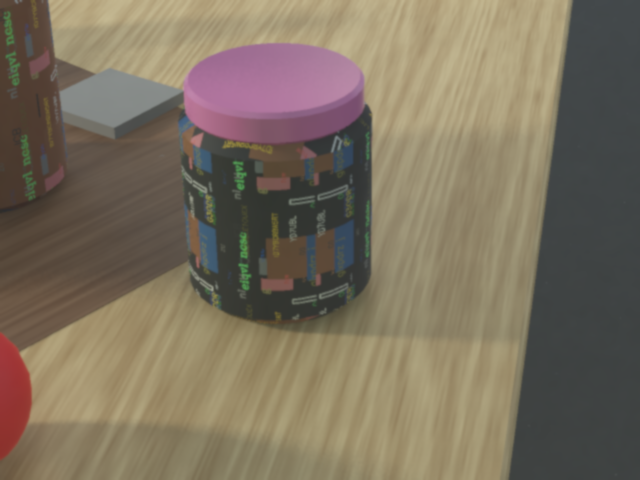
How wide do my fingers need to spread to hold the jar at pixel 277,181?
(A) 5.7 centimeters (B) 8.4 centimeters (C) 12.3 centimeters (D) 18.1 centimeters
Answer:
B
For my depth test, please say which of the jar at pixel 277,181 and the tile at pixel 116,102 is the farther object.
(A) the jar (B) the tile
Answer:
B
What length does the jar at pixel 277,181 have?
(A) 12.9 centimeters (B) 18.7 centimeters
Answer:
A
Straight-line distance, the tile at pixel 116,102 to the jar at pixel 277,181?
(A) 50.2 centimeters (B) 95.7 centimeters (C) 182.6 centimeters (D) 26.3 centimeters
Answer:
D
